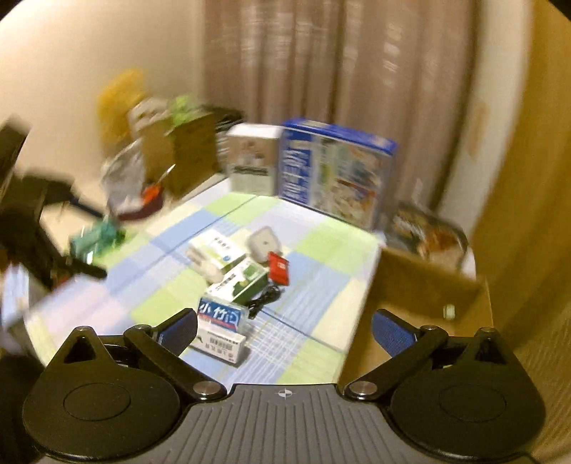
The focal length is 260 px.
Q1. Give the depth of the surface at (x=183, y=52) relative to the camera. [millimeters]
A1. The surface at (x=183, y=52) sits about 1180 millimeters away.

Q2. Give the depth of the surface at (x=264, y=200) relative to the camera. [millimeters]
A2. The surface at (x=264, y=200) sits about 718 millimeters away.

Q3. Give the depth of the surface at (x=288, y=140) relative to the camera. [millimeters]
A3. The surface at (x=288, y=140) sits about 627 millimeters away.

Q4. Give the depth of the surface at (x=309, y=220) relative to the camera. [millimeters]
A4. The surface at (x=309, y=220) sits about 658 millimeters away.

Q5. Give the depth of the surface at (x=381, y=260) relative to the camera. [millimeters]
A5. The surface at (x=381, y=260) sits about 416 millimeters away.

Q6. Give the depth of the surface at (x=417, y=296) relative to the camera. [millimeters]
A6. The surface at (x=417, y=296) sits about 416 millimeters away.

